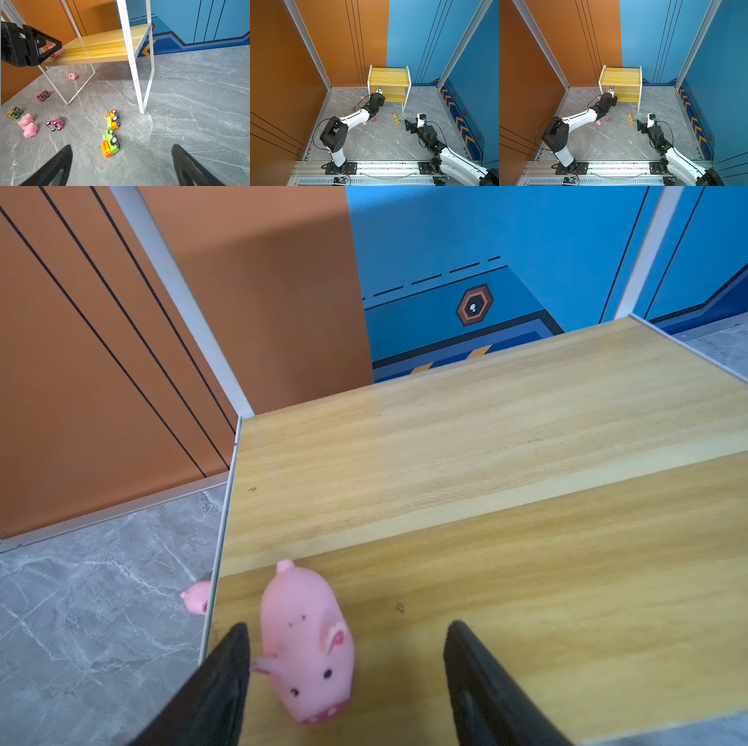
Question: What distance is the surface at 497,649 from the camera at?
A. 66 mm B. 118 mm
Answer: B. 118 mm

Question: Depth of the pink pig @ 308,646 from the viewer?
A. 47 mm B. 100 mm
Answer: B. 100 mm

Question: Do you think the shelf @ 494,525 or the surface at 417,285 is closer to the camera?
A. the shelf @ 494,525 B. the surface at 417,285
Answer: A. the shelf @ 494,525

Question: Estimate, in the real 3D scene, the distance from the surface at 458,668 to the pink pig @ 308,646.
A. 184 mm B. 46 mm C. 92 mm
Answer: B. 46 mm

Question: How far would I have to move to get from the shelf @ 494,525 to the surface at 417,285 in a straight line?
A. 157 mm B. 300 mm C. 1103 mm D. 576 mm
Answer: B. 300 mm

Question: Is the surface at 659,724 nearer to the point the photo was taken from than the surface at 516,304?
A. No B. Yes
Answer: B. Yes

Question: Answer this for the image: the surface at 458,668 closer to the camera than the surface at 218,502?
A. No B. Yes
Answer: B. Yes

